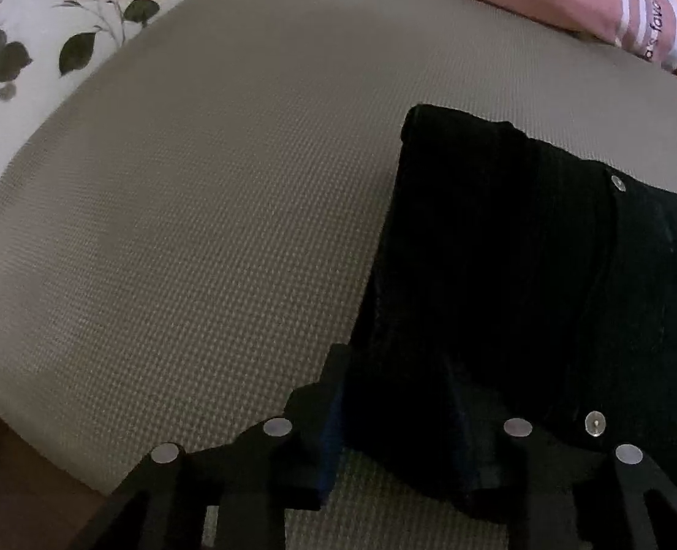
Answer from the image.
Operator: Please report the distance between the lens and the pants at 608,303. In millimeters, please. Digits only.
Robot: 122
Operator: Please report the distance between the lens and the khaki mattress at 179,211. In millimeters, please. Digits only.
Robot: 186
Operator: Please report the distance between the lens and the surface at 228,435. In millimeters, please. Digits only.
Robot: 133
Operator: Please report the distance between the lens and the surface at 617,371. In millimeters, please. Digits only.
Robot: 115
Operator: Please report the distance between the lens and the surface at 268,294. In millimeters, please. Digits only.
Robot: 162
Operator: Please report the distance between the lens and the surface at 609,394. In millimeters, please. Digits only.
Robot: 112
